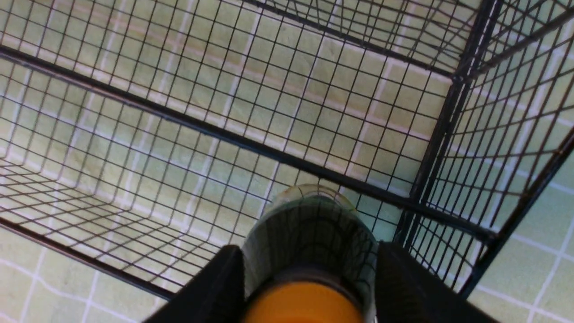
Q: What's the range from the camera to point (x=453, y=170)? A rough figure will do.
A: roughly 28 cm
Q: Is point (x=535, y=142) at a shallower depth than point (x=29, y=93)?
A: yes
Q: Please tell me the depth of point (x=487, y=165) as seen from the camera. A rough figure will do.
A: roughly 28 cm
Q: what is distance of point (x=403, y=168) to the camera
A rough figure will do.
A: roughly 28 cm
Q: What is the distance between the camera and point (x=202, y=82)? A rough figure will do.
A: roughly 30 cm
Q: point (x=410, y=139) further than 68 cm from cam
A: no
